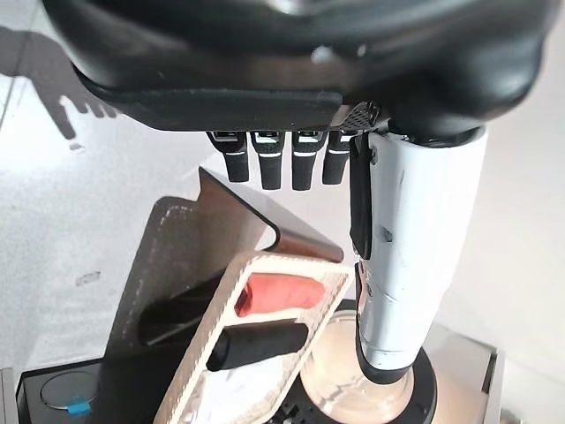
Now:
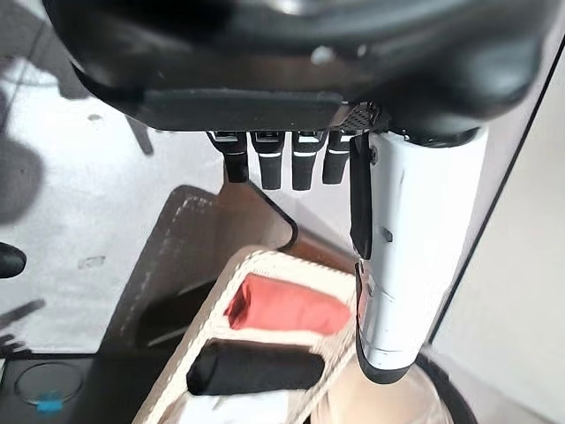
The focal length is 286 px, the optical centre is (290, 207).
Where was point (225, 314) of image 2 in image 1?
[234, 306]
